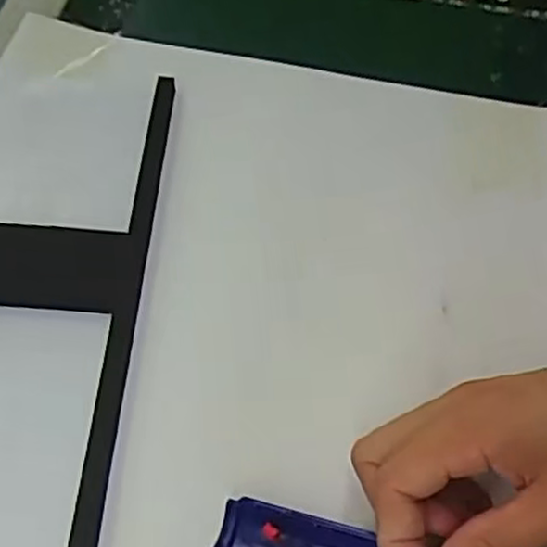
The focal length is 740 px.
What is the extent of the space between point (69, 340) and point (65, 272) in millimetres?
37

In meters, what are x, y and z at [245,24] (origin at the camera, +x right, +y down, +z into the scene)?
(-0.019, -0.164, 0.498)

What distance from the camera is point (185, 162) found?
17.43 inches

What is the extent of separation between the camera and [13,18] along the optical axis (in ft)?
1.642

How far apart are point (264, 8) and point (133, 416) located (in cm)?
29.1

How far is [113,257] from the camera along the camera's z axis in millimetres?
388

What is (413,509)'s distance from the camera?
28.0cm

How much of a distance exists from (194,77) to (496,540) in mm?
330

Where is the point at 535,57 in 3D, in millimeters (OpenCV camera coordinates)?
(176, -144, 501)

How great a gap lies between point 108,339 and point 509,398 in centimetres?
19.8

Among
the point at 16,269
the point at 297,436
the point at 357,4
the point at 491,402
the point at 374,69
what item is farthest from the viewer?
the point at 357,4

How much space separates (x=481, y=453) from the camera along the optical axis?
0.264m

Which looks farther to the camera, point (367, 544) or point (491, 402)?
point (367, 544)

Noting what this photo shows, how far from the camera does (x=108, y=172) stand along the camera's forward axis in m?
0.411

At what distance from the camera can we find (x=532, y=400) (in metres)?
0.265

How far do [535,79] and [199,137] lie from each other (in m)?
0.222

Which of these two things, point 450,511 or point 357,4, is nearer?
point 450,511

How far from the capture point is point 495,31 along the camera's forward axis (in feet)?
1.685

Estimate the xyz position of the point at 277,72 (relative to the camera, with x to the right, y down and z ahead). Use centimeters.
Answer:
(0.3, -12.6, 47.3)

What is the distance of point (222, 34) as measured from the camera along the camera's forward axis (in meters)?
0.488

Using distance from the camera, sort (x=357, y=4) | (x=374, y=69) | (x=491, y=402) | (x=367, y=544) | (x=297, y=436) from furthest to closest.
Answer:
(x=357, y=4), (x=374, y=69), (x=297, y=436), (x=367, y=544), (x=491, y=402)

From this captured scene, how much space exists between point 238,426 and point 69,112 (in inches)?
8.29
